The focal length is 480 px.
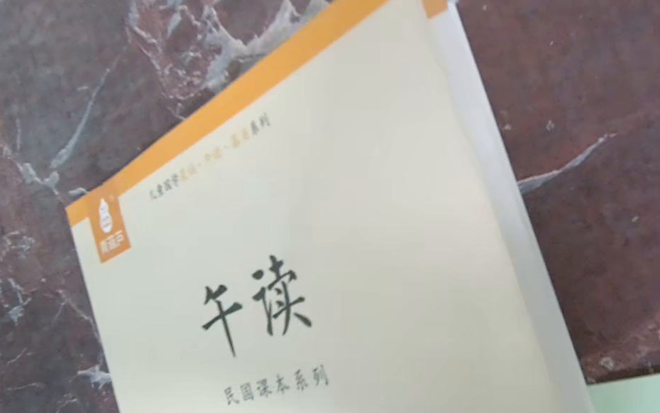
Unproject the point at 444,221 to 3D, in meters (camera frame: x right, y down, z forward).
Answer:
(0.032, 0.004, 0.129)

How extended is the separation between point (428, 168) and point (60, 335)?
16.5cm

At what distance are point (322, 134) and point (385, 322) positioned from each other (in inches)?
2.21

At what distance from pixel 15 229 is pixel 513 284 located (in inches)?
7.96

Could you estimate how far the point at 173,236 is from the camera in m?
0.17

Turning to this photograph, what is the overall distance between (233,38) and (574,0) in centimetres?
10.7

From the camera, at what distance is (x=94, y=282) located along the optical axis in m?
0.19

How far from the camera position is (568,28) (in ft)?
0.40

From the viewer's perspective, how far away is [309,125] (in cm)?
15.1

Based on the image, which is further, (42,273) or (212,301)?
(42,273)

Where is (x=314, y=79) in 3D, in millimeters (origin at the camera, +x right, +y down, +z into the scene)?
(-4, -37, 150)

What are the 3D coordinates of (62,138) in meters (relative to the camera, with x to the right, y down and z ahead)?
(-0.104, -0.025, 0.203)

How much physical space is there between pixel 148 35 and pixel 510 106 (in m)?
0.13

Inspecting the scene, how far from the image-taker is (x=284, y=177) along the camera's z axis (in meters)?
0.15

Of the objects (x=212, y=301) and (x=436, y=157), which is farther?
(x=212, y=301)

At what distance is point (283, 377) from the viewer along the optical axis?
0.506ft

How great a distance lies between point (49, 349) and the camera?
20.8cm

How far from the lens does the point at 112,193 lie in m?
0.19

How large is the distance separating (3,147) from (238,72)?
4.69 inches

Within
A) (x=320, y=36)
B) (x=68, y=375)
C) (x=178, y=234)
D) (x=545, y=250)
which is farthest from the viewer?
(x=68, y=375)

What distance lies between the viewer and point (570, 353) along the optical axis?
0.12 m

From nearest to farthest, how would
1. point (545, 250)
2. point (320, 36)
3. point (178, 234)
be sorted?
point (545, 250) → point (320, 36) → point (178, 234)

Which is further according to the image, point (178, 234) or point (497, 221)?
point (178, 234)
